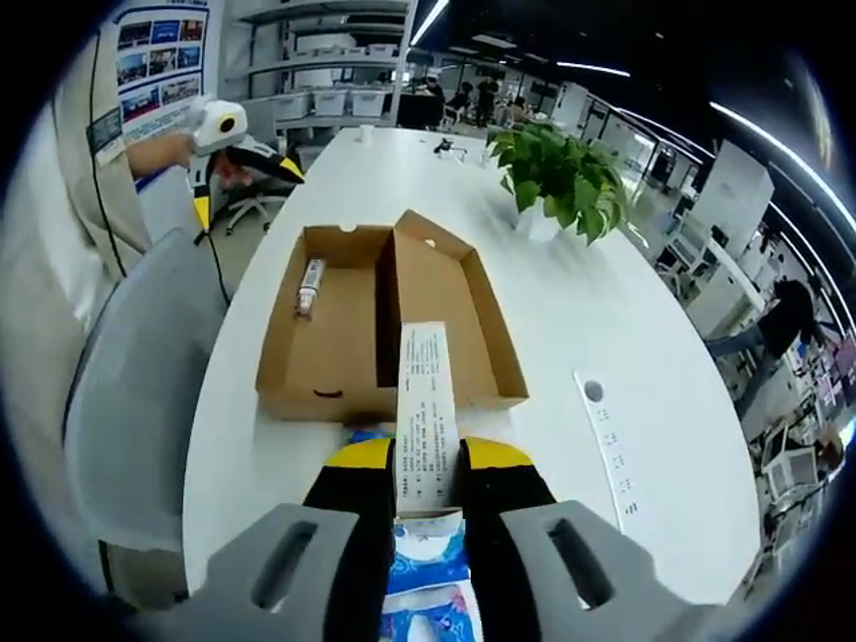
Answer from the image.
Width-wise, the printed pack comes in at 1.0 inches.
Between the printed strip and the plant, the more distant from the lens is the plant.
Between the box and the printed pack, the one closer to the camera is the printed pack.
